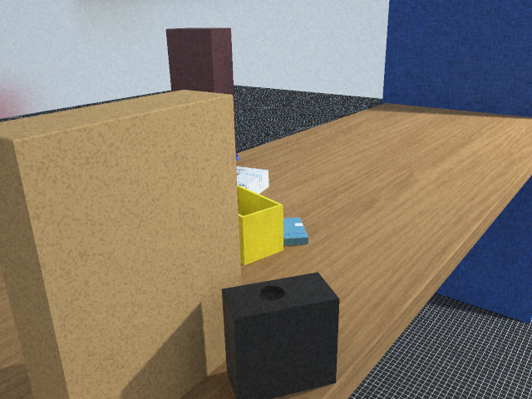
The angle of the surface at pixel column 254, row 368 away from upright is 0°.
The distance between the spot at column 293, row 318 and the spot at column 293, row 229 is 0.275m.
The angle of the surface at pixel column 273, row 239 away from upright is 0°.
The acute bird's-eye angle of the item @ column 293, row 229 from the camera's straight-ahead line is 6°.
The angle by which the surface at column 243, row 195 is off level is 90°.
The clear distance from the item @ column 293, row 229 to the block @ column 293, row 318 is 0.196m.
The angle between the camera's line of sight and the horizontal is 21°.
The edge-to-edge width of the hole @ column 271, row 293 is 0.019m.
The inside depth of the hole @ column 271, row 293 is 0.005m.
